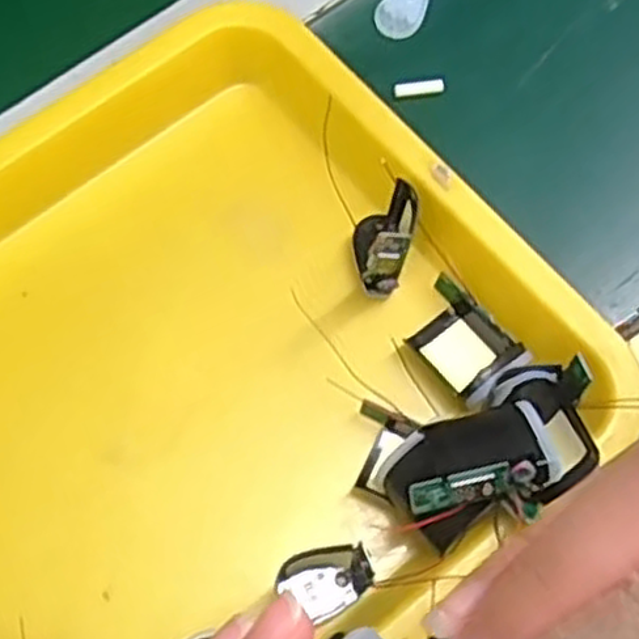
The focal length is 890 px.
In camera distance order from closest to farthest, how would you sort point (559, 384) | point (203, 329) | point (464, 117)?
point (559, 384) < point (203, 329) < point (464, 117)

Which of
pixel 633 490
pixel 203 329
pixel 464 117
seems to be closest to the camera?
pixel 633 490

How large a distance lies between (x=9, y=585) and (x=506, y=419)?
198 millimetres

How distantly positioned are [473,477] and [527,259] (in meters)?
0.10

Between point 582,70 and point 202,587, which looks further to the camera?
point 582,70

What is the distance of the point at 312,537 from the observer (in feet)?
1.13

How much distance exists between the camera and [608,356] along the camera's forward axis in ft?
1.14

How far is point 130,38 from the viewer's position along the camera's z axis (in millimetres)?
422

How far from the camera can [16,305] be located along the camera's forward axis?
1.241 ft

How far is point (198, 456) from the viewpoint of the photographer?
360 millimetres

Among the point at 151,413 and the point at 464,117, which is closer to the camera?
the point at 151,413

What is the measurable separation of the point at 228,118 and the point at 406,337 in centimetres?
12.3

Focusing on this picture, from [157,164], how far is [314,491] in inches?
6.23

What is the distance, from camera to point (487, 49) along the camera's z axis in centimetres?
43.5

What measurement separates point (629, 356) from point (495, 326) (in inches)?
2.09

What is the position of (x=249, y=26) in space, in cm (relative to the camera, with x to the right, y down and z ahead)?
(-3.1, -12.8, 39.6)

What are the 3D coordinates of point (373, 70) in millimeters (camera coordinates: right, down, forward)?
(26, -119, 432)

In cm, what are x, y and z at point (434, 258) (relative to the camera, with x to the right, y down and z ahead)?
(4.8, -2.6, 37.9)

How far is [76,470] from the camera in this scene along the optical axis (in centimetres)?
35.9

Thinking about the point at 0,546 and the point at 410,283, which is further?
the point at 410,283

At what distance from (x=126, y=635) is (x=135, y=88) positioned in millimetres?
230

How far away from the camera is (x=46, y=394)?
36.8cm

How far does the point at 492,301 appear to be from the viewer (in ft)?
1.21
